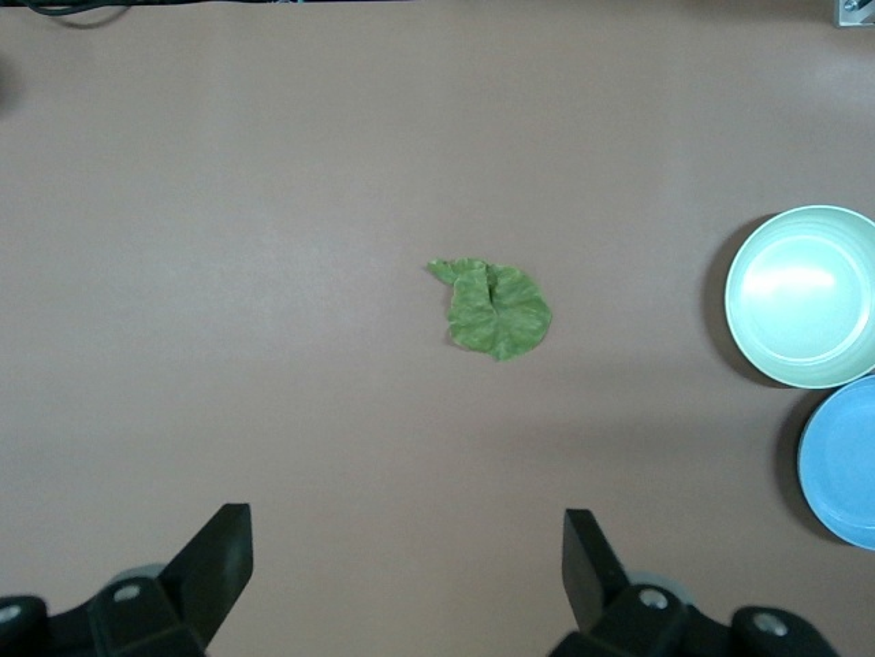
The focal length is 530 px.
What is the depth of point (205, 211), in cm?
60.2
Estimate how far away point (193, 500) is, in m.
0.612
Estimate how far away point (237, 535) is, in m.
0.141
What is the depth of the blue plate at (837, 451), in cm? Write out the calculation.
Physical span ≈ 15.8 cm
Edges: (836, 392), (836, 534)
Span in pixels = 534 - 392 = 142 px
Depth = focal length * physical span / span in pixels = 530 * 15.8 / 142 = 59.0 cm
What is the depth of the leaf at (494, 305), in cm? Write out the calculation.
Physical span ≈ 11.3 cm
Edges: (480, 261), (512, 357)
Span in pixels = sqrt((512 - 480)^2 + (357 - 261)^2) = 101 px
Depth = focal length * physical span / span in pixels = 530 * 11.3 / 101 = 59.3 cm
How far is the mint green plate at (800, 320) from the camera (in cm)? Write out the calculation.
Physical span ≈ 19.4 cm
Edges: (799, 208), (799, 386)
Span in pixels = 386 - 208 = 178 px
Depth = focal length * physical span / span in pixels = 530 * 19.4 / 178 = 57.8 cm
